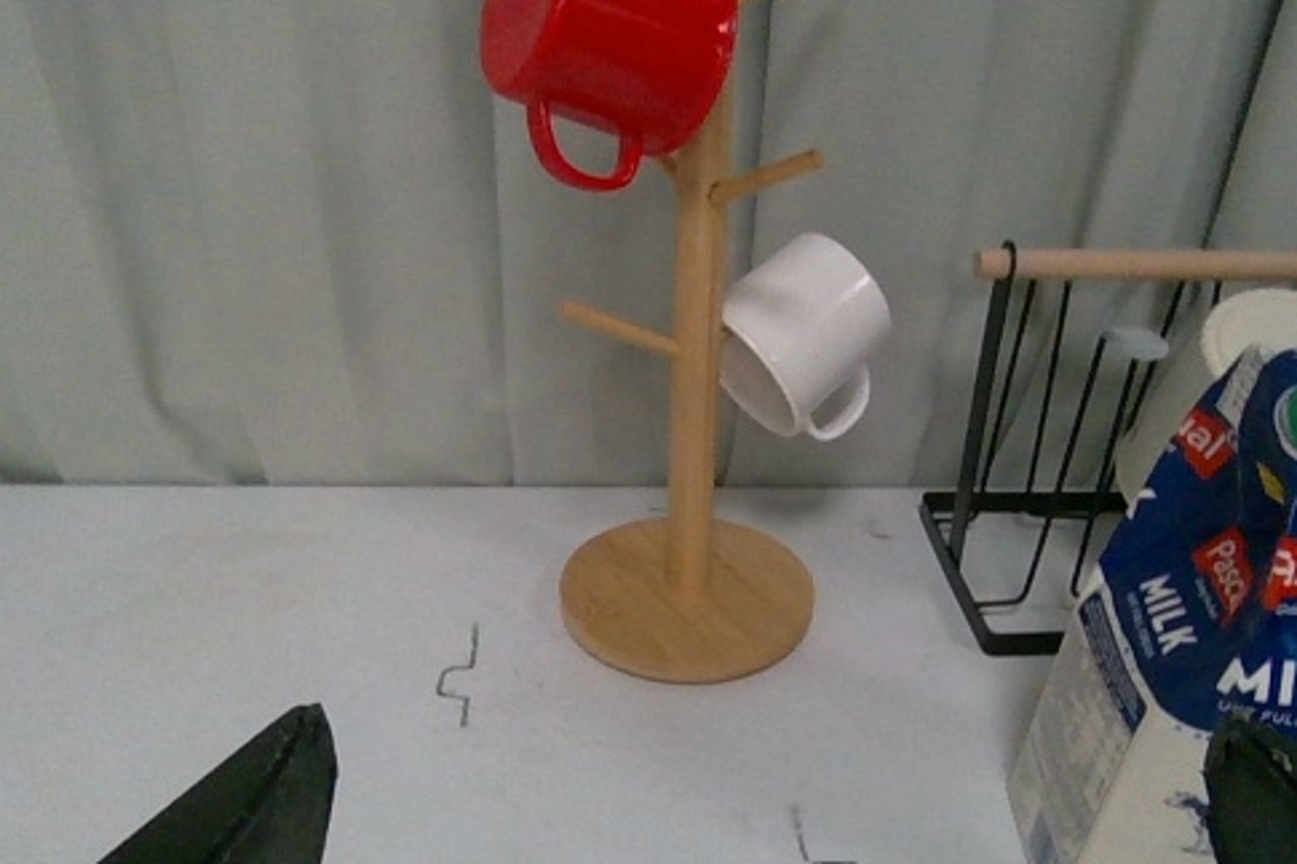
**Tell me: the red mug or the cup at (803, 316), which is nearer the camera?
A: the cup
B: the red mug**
B

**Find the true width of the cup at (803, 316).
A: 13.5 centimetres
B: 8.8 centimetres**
B

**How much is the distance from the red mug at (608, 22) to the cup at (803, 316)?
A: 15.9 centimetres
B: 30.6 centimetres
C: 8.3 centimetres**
A

